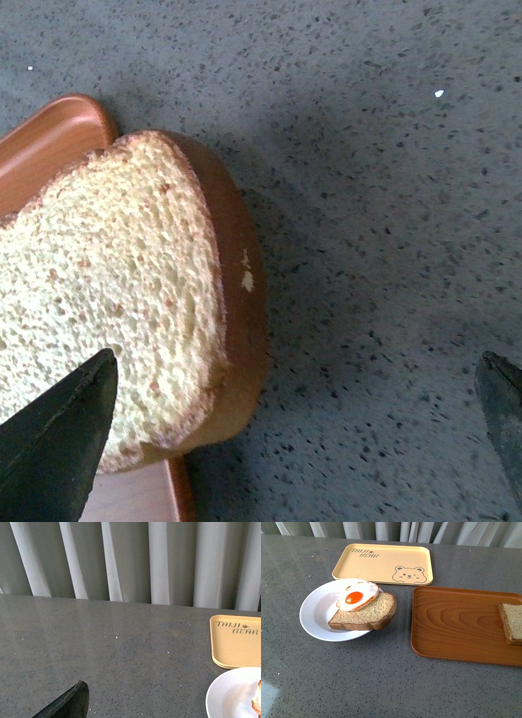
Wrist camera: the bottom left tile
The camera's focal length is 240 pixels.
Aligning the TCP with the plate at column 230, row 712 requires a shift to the right.
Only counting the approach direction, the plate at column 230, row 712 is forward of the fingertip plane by 20cm.
